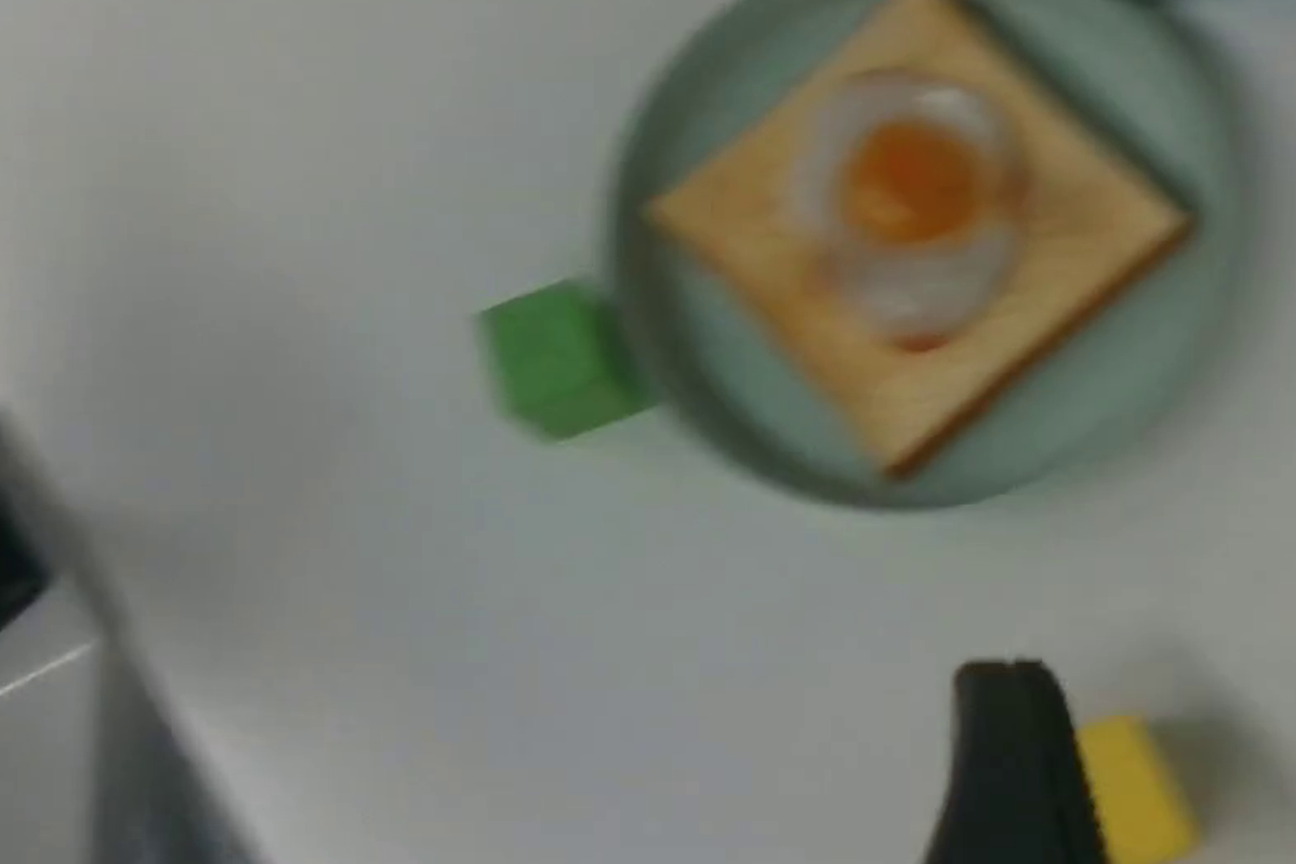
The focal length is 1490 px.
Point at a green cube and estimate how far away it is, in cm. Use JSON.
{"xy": [561, 366], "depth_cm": 44.5}
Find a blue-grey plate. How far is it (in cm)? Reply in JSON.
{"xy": [1095, 42], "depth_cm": 45.6}
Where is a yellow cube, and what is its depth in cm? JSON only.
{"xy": [1146, 825], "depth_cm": 36.0}
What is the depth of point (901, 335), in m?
0.433
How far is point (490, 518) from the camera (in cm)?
47.7
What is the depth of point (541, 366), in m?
0.447
